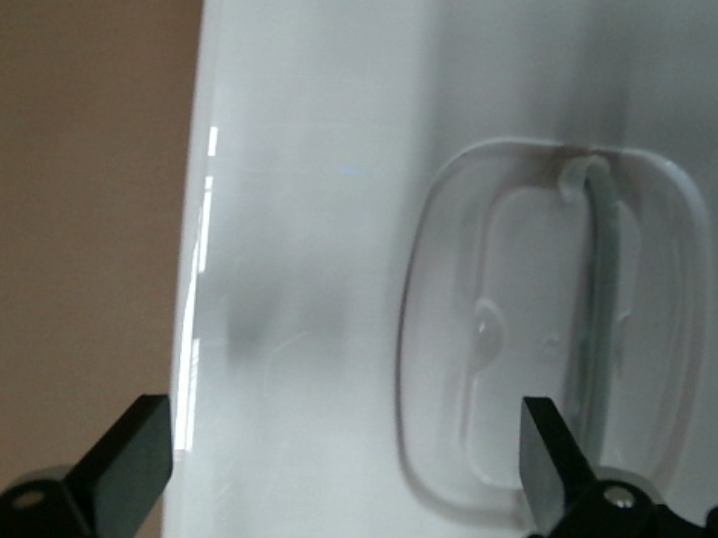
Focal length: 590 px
finger-to-lid gap = 95 mm
depth at the handle = 196 mm
TCP aim correction toward the handle = right: 83 mm, up: 26 mm
